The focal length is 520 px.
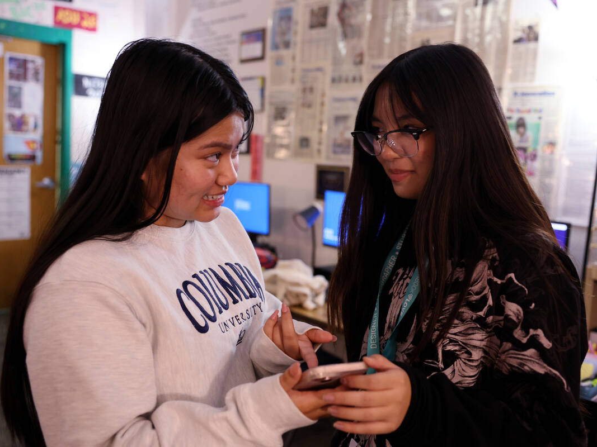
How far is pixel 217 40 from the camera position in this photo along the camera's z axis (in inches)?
172

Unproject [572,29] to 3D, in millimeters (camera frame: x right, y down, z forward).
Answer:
(1214, -860, 2327)

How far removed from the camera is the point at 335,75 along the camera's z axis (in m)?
3.39

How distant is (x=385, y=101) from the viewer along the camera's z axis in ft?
3.58

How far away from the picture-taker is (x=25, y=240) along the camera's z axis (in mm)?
4630

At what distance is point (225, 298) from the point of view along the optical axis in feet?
3.50

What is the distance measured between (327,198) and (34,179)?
2.93 metres

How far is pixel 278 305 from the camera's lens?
1293 mm

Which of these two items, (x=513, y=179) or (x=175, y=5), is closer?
(x=513, y=179)

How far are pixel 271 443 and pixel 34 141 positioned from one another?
4550mm

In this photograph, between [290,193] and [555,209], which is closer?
[555,209]

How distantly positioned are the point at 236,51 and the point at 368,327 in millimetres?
3464

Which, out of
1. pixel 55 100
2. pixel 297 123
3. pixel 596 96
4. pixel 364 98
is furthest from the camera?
pixel 55 100

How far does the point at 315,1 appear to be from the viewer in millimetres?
3487

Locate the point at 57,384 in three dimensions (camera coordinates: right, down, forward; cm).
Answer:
(-36, 24, 79)

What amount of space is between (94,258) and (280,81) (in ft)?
10.3

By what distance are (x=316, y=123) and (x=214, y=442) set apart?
292 cm

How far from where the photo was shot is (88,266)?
0.84 metres

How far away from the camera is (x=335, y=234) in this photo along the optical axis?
311 centimetres

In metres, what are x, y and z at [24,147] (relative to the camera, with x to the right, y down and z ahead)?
(-2.37, -0.66, 4.53)

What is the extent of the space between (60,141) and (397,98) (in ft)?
14.3

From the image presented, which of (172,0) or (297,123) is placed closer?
(297,123)

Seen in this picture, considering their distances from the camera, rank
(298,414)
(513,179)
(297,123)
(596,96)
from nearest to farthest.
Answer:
(298,414)
(513,179)
(596,96)
(297,123)
